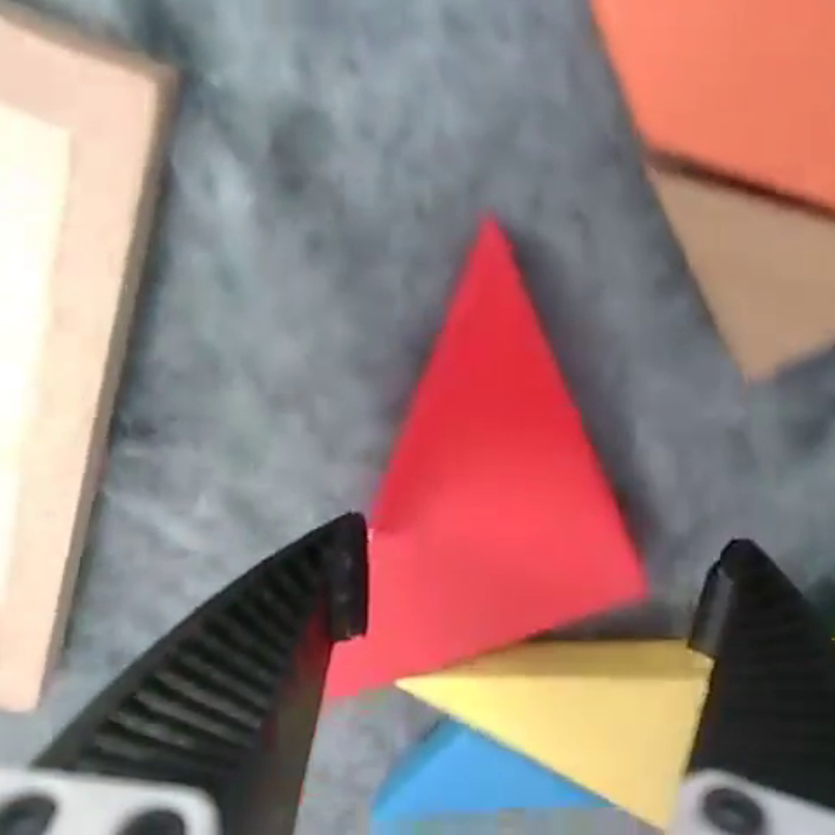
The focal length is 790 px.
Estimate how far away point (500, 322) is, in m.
0.111
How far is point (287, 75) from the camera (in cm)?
10.4
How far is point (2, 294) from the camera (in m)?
0.120
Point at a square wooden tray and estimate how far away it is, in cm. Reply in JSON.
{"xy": [9, 131], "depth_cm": 10.8}
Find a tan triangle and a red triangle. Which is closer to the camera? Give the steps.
Tan triangle: at (794, 279), depth: about 10.6 cm
Red triangle: at (501, 543), depth: about 13.0 cm
Depths: 10.6 < 13.0
Closer: tan triangle
